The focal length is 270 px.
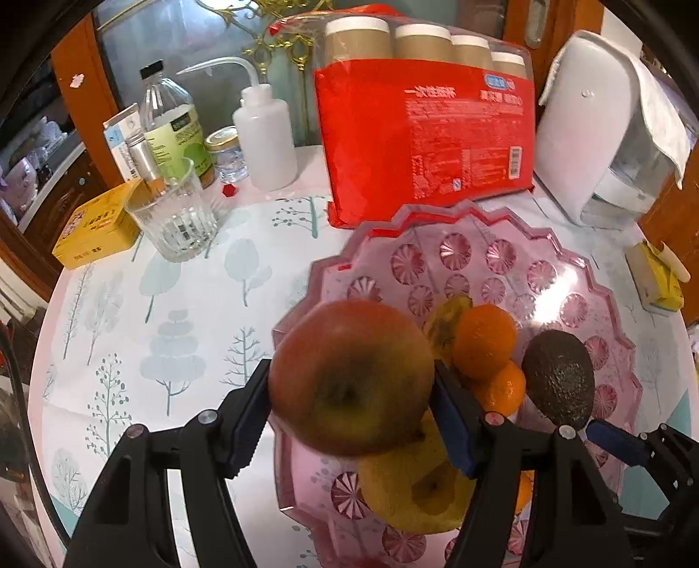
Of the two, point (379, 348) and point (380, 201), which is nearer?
point (379, 348)

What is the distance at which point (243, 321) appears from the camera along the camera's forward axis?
0.215 m

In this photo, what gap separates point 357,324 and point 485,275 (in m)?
0.159

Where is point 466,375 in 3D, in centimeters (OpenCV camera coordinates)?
(7.4, 4.9, 15.0)

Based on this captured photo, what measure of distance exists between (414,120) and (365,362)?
200mm

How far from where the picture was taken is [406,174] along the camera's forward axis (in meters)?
0.214

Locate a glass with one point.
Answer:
[175,219]

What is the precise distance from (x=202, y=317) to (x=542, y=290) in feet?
0.992

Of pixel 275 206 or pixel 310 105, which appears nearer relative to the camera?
pixel 275 206

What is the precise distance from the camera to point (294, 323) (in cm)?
14.1

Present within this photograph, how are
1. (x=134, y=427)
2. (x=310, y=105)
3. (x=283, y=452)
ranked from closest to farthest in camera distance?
(x=134, y=427) → (x=283, y=452) → (x=310, y=105)

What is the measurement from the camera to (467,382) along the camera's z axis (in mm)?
157

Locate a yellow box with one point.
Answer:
(93, 231)

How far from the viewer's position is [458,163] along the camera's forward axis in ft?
0.728

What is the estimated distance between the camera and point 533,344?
0.154m

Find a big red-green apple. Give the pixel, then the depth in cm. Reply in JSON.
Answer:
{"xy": [350, 376], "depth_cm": 8.2}

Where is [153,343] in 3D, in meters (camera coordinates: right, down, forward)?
(-0.184, 0.044, 0.202)

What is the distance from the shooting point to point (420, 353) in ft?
0.304

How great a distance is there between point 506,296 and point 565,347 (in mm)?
74

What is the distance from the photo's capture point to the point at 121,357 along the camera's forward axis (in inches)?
7.59
